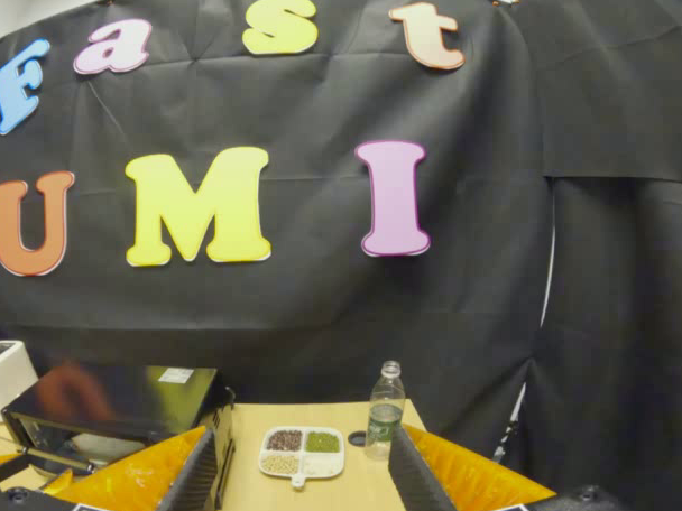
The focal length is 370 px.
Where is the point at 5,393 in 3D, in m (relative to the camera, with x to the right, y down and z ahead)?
(-0.720, 0.319, 0.463)

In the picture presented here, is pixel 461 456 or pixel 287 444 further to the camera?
pixel 287 444

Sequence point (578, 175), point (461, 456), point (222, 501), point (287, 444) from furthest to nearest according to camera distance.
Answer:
point (578, 175) → point (287, 444) → point (222, 501) → point (461, 456)

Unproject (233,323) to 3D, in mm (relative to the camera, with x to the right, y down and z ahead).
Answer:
(-227, 162, 735)

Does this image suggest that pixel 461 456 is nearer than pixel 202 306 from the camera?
Yes

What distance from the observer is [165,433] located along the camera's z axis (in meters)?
0.34

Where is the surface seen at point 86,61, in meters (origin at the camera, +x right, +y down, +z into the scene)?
(-0.629, -0.616, 0.633)

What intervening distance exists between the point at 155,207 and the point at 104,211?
0.420ft

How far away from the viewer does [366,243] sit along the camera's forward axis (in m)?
0.75

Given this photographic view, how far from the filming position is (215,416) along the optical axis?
0.46 m

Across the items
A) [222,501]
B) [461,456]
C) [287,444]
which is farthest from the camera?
[287,444]

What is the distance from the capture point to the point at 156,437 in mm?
329

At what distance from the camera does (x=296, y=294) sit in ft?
2.44

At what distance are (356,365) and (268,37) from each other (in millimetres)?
904

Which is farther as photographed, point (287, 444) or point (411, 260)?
point (411, 260)

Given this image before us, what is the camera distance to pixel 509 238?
0.79 m

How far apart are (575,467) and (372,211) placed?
820mm

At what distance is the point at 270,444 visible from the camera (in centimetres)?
54.1

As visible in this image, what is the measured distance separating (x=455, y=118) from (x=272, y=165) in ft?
1.44

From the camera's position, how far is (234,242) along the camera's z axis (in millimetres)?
729

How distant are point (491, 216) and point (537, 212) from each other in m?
0.14

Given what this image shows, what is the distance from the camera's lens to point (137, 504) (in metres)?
0.07

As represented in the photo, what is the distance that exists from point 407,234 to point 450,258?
0.12m
